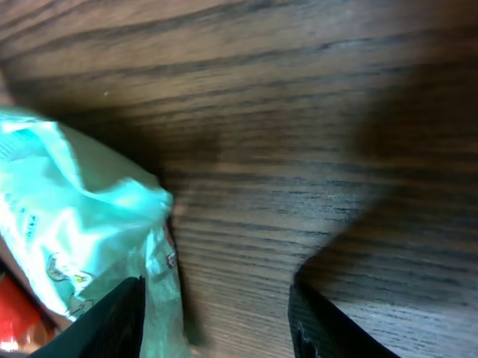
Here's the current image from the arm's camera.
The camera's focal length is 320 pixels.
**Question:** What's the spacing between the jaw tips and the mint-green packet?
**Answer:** 1.9 inches.

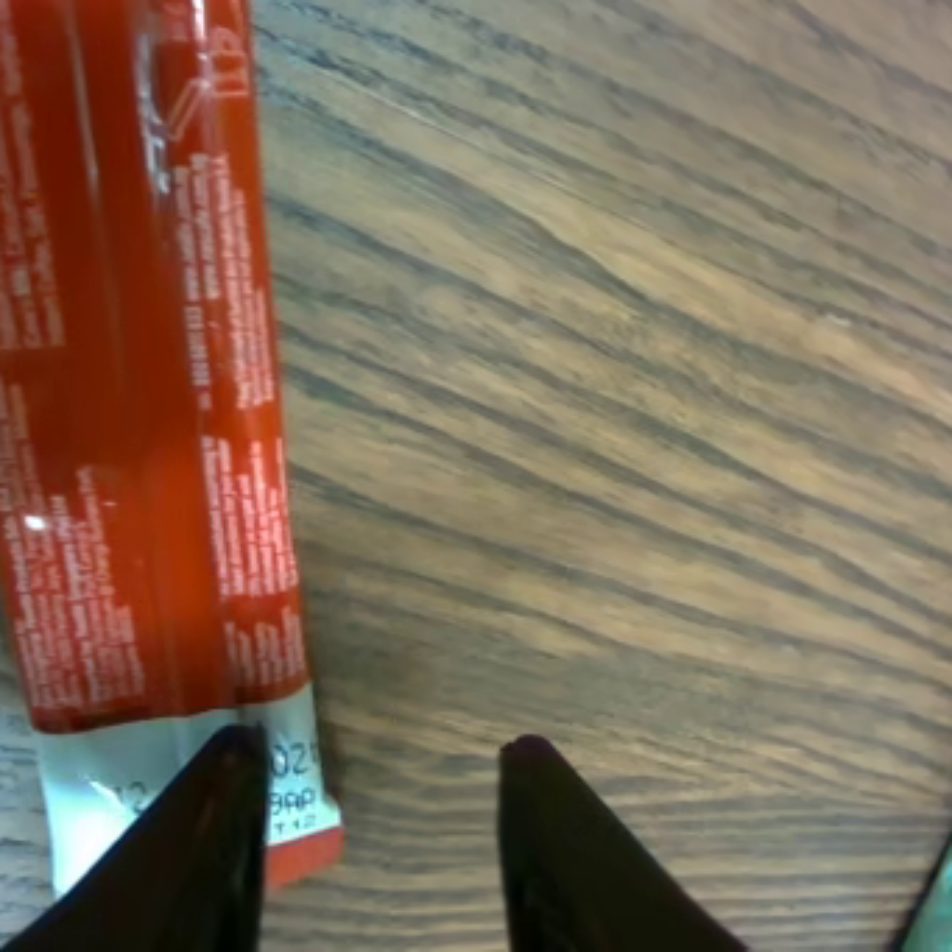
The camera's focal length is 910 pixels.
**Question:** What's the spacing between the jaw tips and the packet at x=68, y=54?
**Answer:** 2.9 inches.

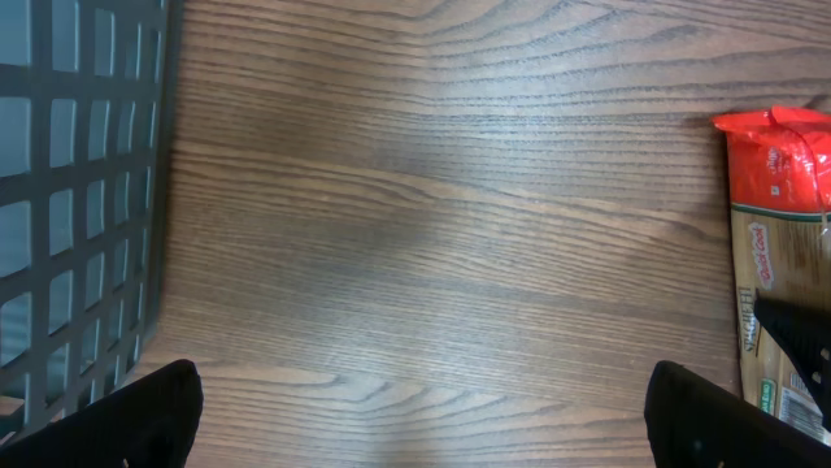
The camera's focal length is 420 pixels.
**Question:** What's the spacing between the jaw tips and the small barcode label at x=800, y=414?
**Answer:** 12.8 inches.

